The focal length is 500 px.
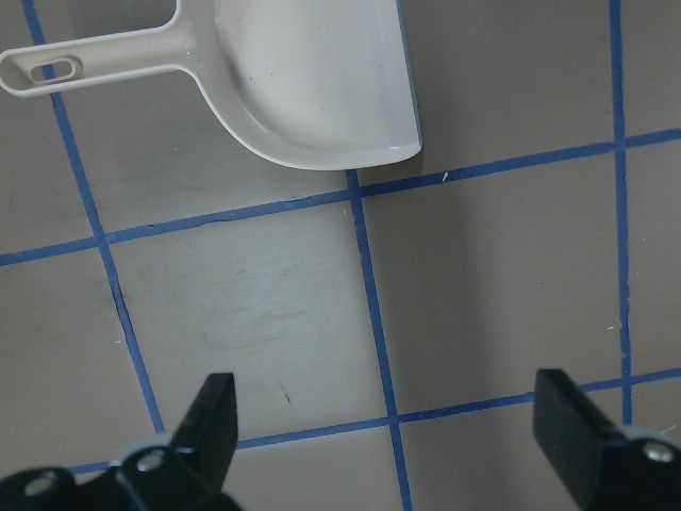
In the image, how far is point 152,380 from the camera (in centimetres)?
49.8

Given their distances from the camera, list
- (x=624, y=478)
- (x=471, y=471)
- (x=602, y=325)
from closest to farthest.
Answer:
(x=624, y=478) → (x=602, y=325) → (x=471, y=471)

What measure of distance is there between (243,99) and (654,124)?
0.359 m

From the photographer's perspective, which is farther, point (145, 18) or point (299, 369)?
point (299, 369)

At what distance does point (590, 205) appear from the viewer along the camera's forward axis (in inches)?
17.84

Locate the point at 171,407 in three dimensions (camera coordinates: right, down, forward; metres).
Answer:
(-0.180, 0.156, 0.505)

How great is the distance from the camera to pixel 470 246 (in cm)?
46.3

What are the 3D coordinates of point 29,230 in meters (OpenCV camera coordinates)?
(-0.295, -0.022, 0.458)

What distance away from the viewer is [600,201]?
17.81 inches

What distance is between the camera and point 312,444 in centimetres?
51.7

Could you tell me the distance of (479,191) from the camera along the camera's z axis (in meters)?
0.450

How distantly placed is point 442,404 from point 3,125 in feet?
1.583

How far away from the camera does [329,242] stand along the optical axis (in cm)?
46.2

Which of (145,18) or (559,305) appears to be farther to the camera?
(559,305)

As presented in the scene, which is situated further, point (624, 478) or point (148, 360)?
point (148, 360)

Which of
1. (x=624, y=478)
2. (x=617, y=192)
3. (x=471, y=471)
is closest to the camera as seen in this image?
(x=624, y=478)

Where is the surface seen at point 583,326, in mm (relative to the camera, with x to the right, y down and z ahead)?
(228, 70, 484)

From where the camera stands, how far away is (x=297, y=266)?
0.468m

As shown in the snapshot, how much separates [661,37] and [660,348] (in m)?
0.289

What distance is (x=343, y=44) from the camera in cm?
41.5

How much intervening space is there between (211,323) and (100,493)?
1.320ft

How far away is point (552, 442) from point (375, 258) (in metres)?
0.342

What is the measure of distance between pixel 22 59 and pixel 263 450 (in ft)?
1.334
